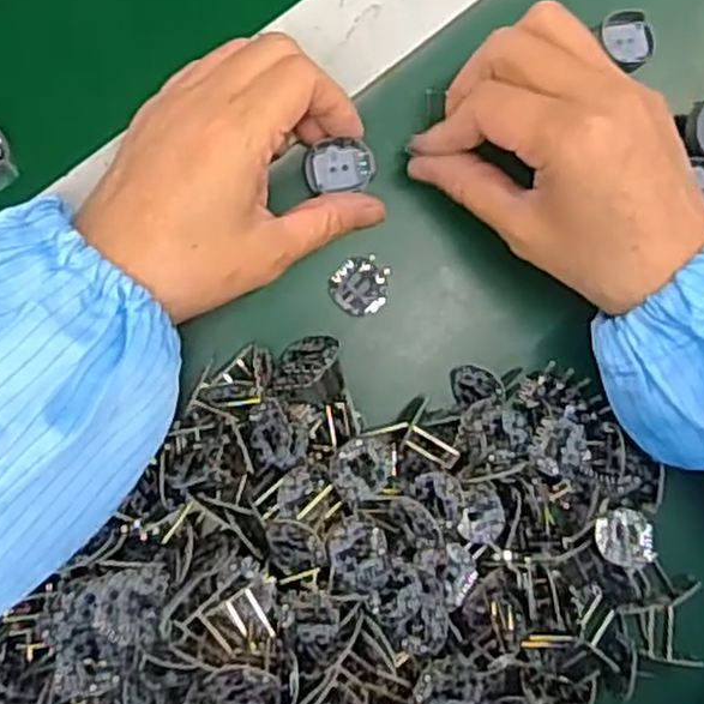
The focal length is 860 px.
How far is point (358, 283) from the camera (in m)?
0.361
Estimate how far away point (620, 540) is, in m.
0.339
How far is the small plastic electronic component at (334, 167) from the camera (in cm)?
36.4
